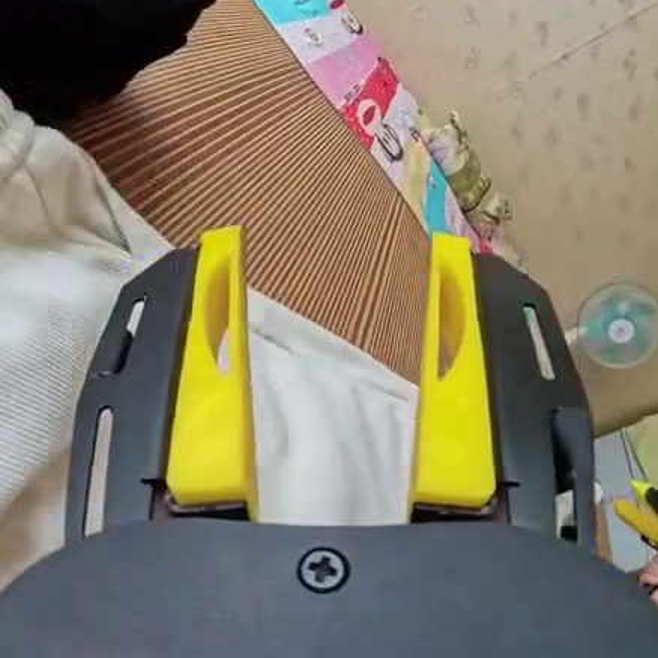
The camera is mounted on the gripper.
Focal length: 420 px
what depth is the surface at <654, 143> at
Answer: 1.35m
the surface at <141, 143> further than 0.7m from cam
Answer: no
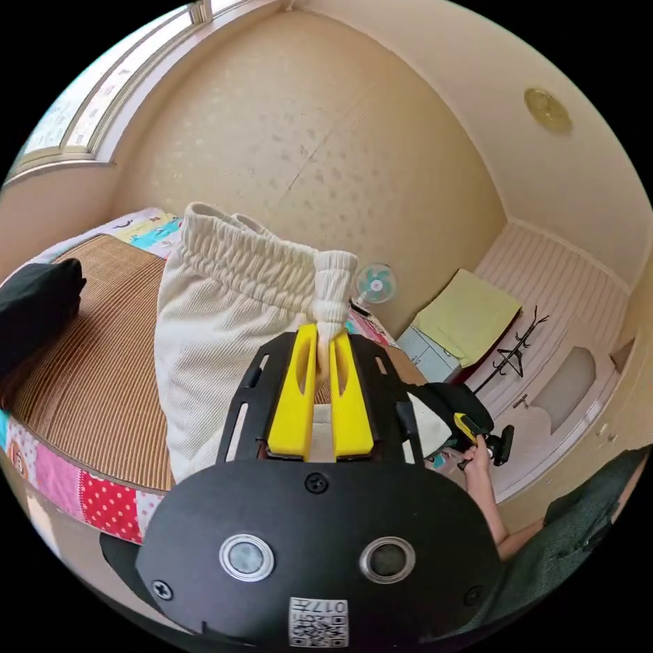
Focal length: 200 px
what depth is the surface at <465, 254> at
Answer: 2.30m
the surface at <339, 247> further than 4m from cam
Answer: no
